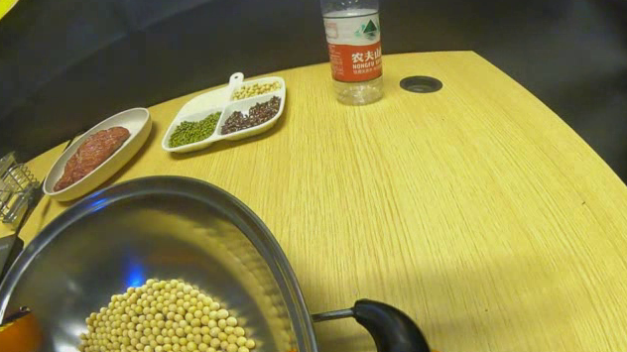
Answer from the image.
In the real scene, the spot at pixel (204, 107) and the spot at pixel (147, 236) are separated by 286mm, point to point.
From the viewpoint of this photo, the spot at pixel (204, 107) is 438mm away.
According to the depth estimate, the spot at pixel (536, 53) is 423mm from the camera.
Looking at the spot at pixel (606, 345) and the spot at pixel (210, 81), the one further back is the spot at pixel (210, 81).
